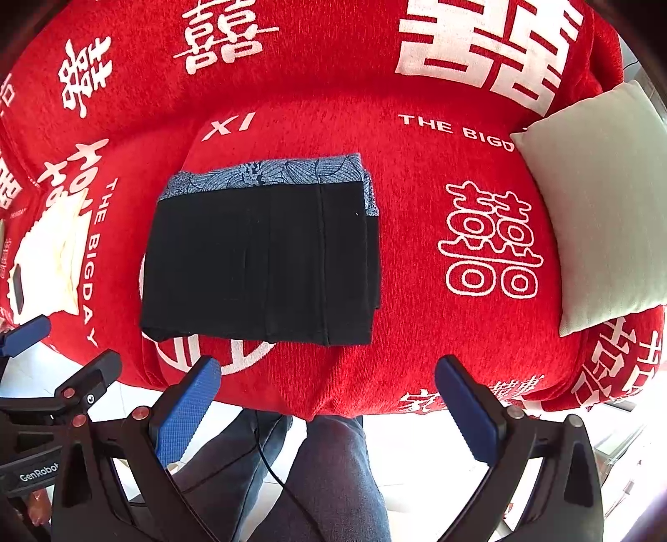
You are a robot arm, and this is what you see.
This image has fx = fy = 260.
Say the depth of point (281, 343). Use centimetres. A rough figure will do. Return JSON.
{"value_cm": 30}
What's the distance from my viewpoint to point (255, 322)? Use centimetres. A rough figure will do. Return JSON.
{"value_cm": 24}
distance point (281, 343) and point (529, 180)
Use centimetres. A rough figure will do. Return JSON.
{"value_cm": 48}
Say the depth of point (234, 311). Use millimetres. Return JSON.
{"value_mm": 243}
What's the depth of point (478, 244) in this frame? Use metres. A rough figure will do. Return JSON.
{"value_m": 0.30}
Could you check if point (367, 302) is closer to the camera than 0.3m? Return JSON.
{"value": true}
